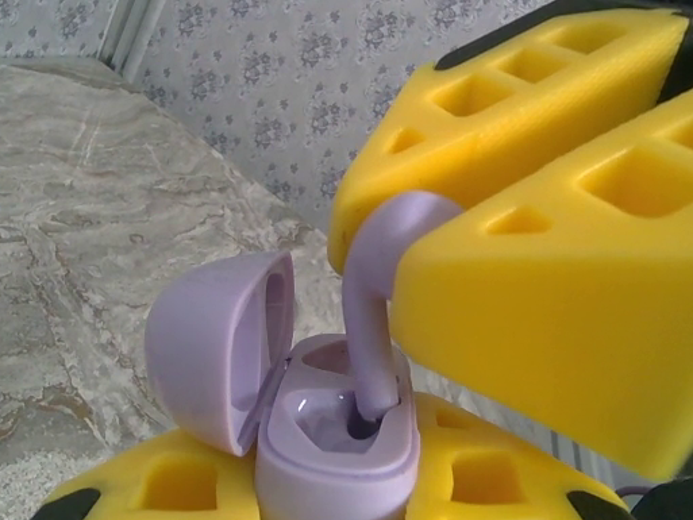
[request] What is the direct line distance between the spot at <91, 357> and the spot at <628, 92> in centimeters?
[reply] 34.6
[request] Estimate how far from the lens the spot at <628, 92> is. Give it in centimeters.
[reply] 8.5
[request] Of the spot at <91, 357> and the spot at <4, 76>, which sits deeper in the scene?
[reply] spot at <4, 76>
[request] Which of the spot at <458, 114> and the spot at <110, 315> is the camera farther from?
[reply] spot at <110, 315>
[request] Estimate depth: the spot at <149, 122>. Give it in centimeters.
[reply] 62.2
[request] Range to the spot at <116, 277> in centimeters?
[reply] 40.8
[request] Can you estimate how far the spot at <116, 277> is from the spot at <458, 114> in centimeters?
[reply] 37.8
